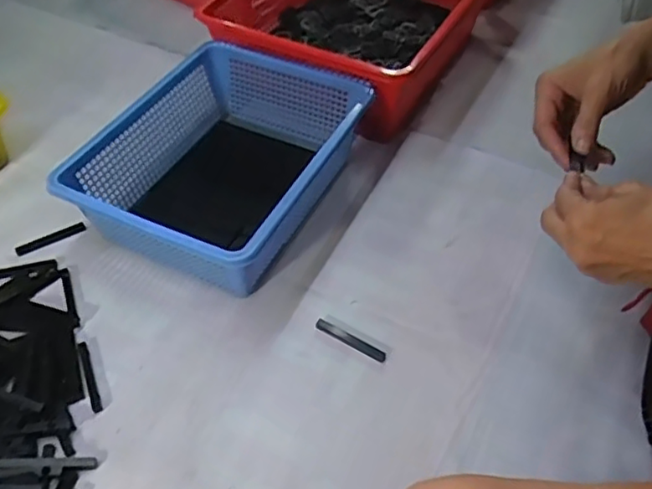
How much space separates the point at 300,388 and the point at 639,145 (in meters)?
0.564

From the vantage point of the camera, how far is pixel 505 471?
1.706 feet

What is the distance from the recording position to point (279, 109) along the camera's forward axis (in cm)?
79.2

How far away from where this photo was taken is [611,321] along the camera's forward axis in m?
0.576

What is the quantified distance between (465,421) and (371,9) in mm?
666

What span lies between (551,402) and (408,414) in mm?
131

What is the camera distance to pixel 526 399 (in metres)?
0.550

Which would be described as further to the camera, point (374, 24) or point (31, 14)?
point (31, 14)

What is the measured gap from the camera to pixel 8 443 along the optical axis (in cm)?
52.4

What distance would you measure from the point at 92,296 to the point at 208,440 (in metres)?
0.214

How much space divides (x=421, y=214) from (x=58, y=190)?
39.4 centimetres

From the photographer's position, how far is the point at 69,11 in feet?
3.807

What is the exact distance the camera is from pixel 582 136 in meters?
0.478

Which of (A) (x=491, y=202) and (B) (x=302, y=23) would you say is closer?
(A) (x=491, y=202)

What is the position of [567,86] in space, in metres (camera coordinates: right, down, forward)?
(0.201, -0.131, 0.500)

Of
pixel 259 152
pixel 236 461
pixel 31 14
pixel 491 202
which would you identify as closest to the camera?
pixel 236 461

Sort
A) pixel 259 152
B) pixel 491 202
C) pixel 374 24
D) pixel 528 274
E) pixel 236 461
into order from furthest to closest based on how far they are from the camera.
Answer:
pixel 374 24, pixel 259 152, pixel 491 202, pixel 528 274, pixel 236 461

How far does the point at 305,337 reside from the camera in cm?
61.2

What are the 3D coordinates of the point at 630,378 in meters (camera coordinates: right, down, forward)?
(0.280, 0.123, 0.553)

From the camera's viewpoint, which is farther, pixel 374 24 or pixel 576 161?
pixel 374 24

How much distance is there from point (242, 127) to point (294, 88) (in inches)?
4.09

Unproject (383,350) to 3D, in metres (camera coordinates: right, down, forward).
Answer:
(0.057, 0.104, 0.597)

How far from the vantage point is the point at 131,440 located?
1.790 ft
